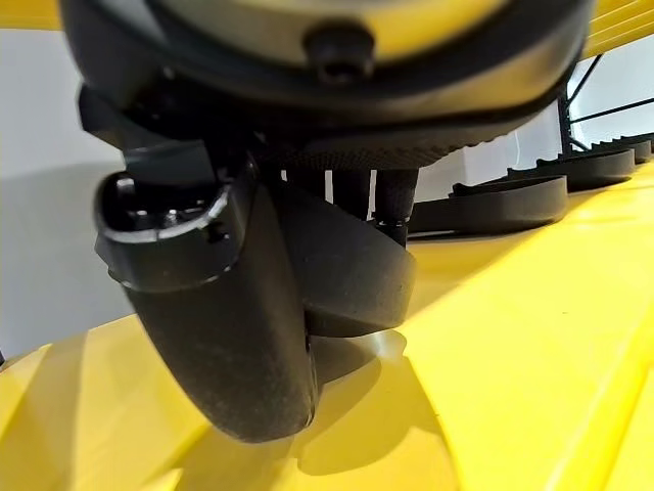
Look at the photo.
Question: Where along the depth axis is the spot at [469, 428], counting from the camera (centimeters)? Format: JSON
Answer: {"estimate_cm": 10.6}

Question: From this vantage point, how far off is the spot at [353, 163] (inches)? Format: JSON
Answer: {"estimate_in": 2.6}

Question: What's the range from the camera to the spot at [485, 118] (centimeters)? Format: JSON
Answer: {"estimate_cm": 5.0}

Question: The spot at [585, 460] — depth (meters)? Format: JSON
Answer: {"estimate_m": 0.087}

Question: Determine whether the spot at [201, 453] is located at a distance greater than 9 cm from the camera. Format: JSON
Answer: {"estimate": true}

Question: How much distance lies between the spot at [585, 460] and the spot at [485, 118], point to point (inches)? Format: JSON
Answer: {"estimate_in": 4.0}

